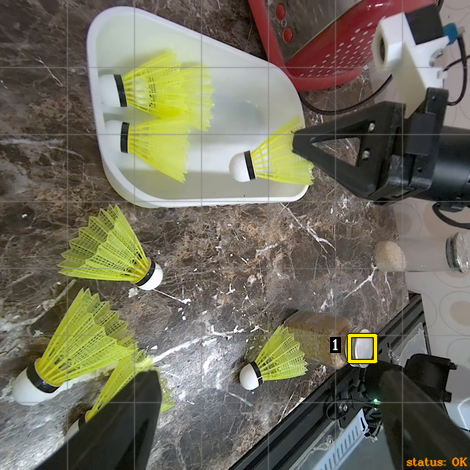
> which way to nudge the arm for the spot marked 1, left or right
right
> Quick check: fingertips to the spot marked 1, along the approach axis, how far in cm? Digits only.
15.8
